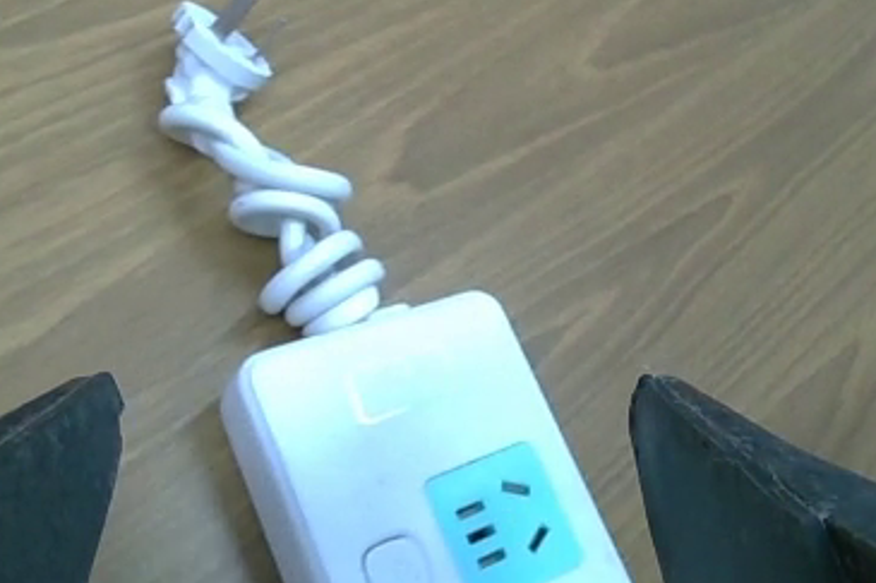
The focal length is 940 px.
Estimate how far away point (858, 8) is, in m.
0.45
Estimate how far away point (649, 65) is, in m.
0.37
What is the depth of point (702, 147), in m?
0.36
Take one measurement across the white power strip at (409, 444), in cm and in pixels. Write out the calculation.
Physical size: about 8.0 cm
Edge pixels: (257, 504), (541, 393)
Size in the image = sqrt((541 - 257)^2 + (504 - 393)^2) = 305 px
